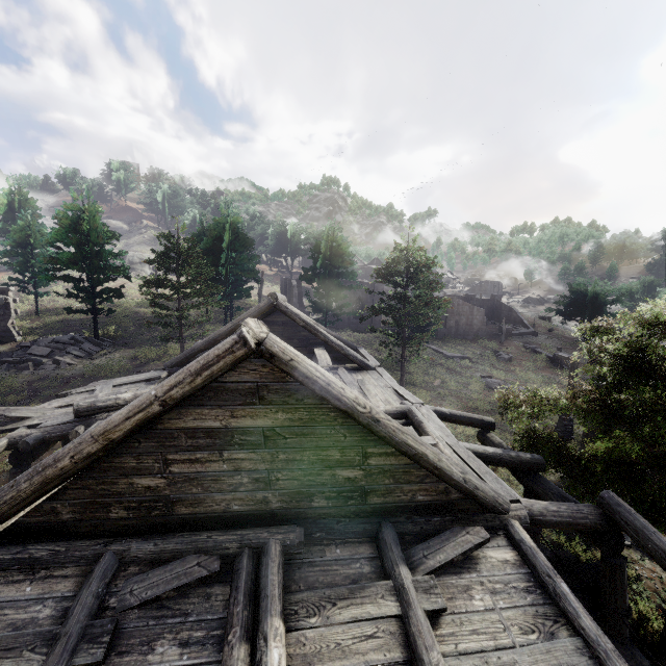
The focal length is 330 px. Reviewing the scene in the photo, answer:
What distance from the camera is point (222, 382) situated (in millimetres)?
4781

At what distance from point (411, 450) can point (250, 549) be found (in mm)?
2828

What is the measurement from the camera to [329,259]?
31078mm

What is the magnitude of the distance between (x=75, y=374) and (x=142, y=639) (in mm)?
22479

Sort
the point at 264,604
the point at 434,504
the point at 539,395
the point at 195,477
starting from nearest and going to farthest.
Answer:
the point at 264,604 < the point at 195,477 < the point at 434,504 < the point at 539,395

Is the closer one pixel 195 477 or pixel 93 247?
pixel 195 477

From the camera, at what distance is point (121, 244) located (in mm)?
71688

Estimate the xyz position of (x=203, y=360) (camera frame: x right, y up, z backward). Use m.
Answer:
(-1.81, -0.38, -4.65)

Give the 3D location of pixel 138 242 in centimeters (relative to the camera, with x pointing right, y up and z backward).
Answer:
(-4178, 1938, -7169)

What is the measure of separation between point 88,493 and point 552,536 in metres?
14.7

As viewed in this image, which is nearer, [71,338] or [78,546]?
[78,546]

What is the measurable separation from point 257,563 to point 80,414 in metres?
6.95

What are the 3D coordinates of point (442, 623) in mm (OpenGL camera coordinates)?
(1424, -3774, -4320)

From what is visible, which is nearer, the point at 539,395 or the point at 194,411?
the point at 194,411

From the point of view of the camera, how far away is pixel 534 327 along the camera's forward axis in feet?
183

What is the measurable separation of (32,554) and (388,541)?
16.5 feet

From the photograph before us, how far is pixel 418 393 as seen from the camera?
23328 mm

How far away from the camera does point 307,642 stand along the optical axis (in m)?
4.00

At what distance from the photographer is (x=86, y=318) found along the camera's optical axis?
32156 mm

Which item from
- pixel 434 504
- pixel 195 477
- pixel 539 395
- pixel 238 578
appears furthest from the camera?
pixel 539 395

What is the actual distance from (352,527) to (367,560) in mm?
511

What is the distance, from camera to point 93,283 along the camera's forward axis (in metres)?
25.1

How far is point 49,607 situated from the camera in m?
4.14
